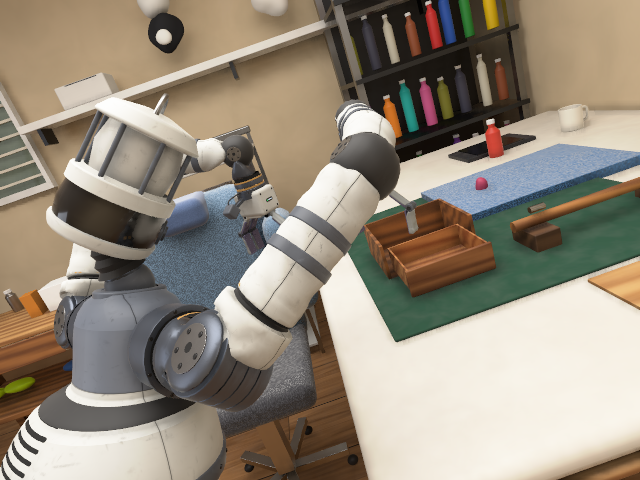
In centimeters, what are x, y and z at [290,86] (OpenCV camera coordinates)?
(-20.2, -104.9, 276.9)

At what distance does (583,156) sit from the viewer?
1.320m

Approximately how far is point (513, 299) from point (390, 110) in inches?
70.53

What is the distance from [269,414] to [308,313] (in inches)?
40.00

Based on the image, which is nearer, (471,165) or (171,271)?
(171,271)

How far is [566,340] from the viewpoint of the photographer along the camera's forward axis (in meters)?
0.652

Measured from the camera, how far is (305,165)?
294.0 centimetres

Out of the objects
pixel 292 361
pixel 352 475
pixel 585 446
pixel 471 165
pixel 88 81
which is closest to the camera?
pixel 585 446

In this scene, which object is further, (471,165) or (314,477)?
(471,165)

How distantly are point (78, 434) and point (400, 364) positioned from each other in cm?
49.8

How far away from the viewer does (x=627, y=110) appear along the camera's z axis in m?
1.759

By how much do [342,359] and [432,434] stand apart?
26.1cm

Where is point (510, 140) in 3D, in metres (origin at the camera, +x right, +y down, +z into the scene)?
(0.869, -0.454, 1.848)

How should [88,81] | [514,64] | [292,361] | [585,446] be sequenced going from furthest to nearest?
[88,81] → [514,64] → [292,361] → [585,446]

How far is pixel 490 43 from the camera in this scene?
2589mm

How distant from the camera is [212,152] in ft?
2.668

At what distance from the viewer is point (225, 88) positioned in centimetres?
272.8

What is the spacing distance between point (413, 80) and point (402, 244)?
2034mm

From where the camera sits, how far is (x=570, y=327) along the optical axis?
67.5 centimetres

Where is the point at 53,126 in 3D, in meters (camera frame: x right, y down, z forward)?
(-1.692, -0.721, 2.573)

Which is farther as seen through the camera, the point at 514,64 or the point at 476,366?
the point at 514,64

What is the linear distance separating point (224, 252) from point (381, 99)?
1.899 metres

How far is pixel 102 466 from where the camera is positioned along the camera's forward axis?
1.547 feet
